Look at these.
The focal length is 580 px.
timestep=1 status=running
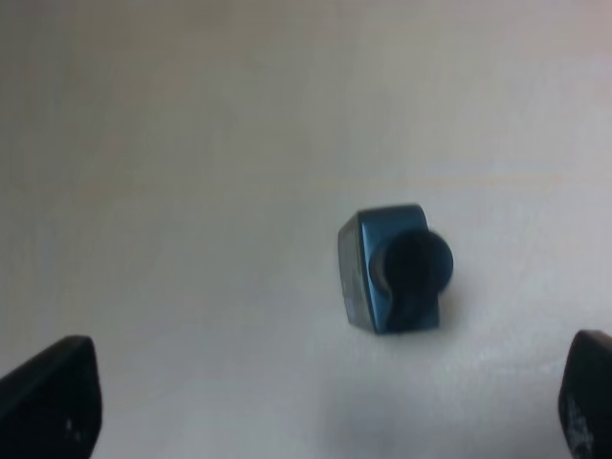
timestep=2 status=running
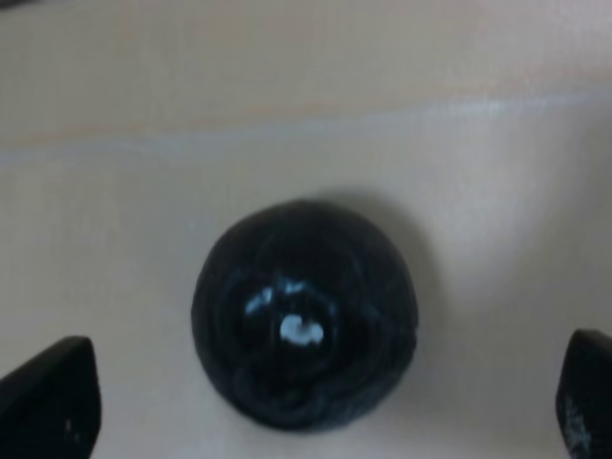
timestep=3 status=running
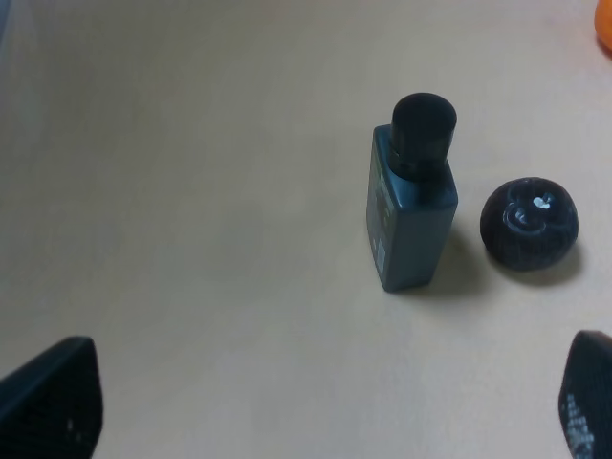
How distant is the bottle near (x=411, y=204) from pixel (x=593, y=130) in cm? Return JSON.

{"estimate_cm": 23}

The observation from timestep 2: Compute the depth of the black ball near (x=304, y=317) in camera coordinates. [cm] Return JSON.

{"estimate_cm": 14}

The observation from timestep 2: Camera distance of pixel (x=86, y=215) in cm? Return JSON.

{"estimate_cm": 20}

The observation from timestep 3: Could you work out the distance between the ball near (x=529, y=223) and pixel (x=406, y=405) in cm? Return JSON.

{"estimate_cm": 13}

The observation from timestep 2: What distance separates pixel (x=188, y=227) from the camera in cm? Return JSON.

{"estimate_cm": 20}

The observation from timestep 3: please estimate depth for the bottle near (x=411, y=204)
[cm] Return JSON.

{"estimate_cm": 31}

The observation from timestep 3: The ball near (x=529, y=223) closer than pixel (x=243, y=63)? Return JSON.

{"estimate": true}

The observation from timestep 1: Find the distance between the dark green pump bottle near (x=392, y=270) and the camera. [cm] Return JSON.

{"estimate_cm": 26}

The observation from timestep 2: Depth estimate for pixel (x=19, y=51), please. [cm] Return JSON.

{"estimate_cm": 19}

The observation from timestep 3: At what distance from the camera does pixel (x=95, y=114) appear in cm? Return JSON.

{"estimate_cm": 48}

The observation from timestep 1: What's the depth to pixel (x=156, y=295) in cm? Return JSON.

{"estimate_cm": 38}

